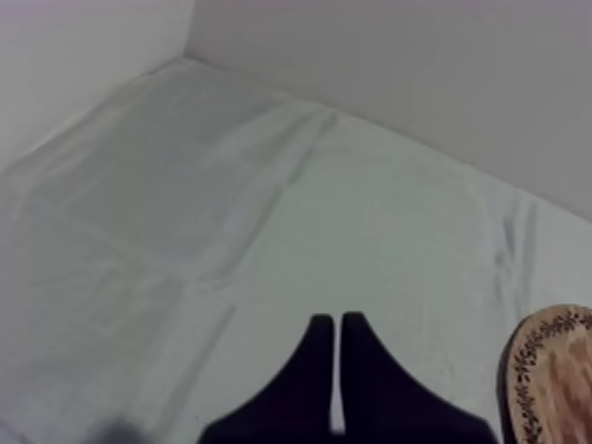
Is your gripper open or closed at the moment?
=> It looks closed or almost closed, with the two fingertips very near each other.
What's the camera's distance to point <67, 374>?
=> 272 mm
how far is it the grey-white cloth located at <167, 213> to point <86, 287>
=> 110 mm
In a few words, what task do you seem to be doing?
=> Unclear; nothing is being handled yet
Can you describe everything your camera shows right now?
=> A pale, creased sheet covers the surface below, with plain light-coloured walls behind it. At the lower right, a round tan item with a dark speckled pattern around its rim is cut off by the edge of the picture. Two dark, pointed gripper fingers reach in from the bottom.
